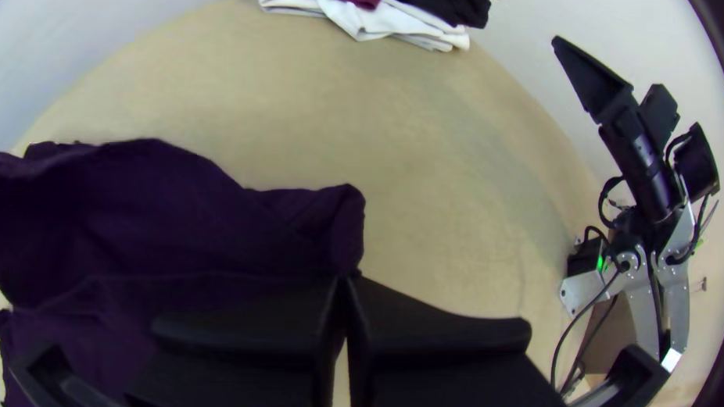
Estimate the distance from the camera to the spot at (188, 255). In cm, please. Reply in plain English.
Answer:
It's 17 centimeters away.
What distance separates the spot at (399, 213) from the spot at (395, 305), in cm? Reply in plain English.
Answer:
Straight line: 18 centimeters.
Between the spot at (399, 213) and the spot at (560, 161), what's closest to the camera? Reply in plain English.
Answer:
The spot at (399, 213) is closest.
